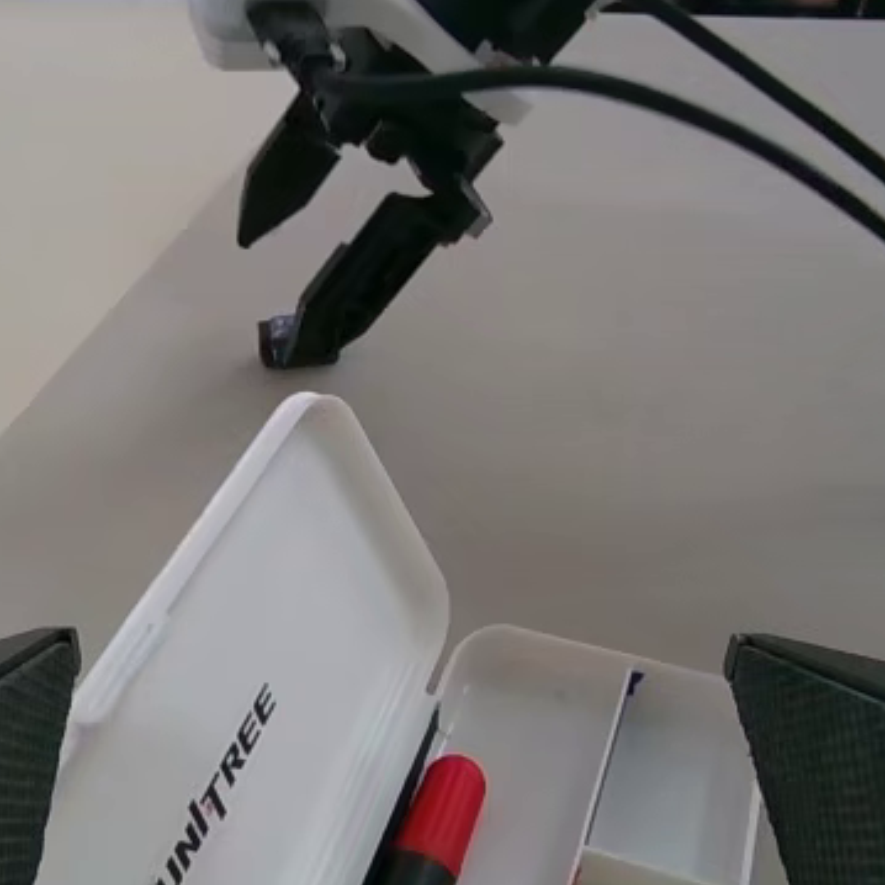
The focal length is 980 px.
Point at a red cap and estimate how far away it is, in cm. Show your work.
Location: (440, 807)
Endpoints: (417, 797), (476, 822)
Span in the image = √((476 − 417)² + (822 − 797)²) = 64 px
Physical span ≈ 1.6 cm
Depth = focal length × physical span ÷ span in the image = 980 × 1.6 ÷ 64 = 24.5 cm
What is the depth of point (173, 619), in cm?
17.8
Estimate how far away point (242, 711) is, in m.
0.196
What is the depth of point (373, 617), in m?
0.240
